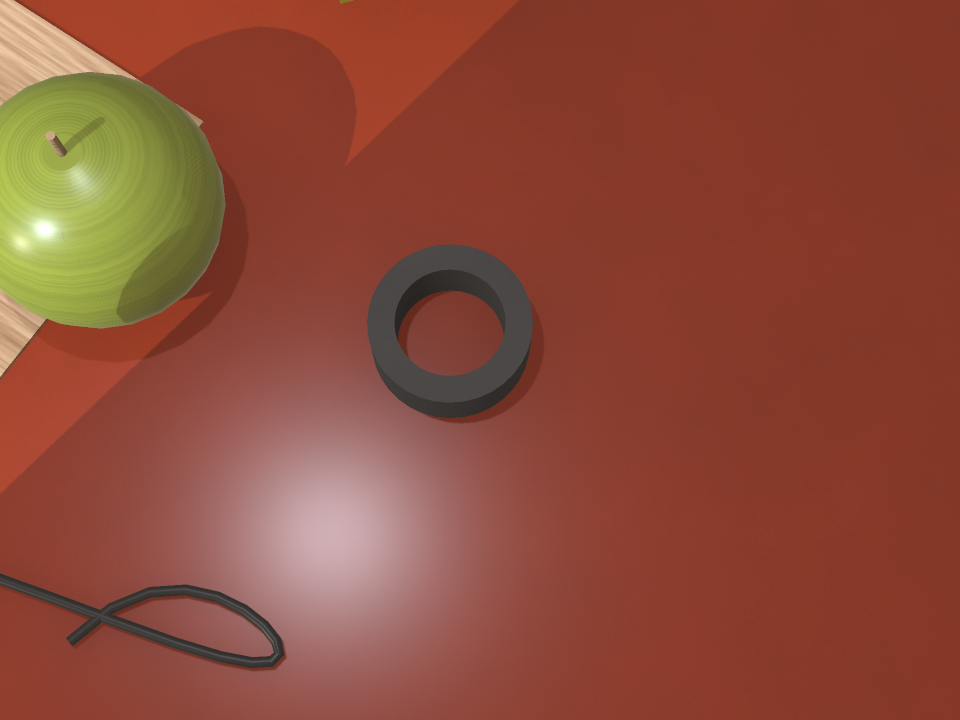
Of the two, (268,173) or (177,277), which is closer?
(177,277)

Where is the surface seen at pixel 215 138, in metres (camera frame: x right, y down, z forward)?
(-0.083, -0.070, 0.428)

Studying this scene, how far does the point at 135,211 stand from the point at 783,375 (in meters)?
0.193

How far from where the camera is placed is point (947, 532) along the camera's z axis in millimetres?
396

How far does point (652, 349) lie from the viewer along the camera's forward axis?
1.347ft

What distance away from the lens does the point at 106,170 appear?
13.93 inches

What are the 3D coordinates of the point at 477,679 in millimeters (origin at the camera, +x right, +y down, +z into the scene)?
(-1, 90, 384)

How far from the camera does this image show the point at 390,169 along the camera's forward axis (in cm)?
42.6

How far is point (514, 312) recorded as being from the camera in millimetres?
393

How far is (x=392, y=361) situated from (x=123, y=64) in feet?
0.452

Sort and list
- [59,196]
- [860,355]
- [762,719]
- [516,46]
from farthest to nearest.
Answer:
1. [516,46]
2. [860,355]
3. [762,719]
4. [59,196]

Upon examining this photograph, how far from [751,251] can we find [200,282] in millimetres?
169

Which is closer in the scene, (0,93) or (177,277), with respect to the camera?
(177,277)

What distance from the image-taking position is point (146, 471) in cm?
39.9

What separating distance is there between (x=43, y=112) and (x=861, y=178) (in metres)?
0.243

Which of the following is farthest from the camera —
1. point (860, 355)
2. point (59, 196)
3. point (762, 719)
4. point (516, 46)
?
point (516, 46)

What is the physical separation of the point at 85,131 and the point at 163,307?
0.055 metres

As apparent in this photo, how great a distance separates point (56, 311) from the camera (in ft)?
1.214

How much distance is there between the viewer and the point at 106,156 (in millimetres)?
355

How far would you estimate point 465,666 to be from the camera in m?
0.385

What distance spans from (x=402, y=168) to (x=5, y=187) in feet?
0.404

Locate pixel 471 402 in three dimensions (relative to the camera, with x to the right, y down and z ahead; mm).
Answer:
(-2, 12, 390)
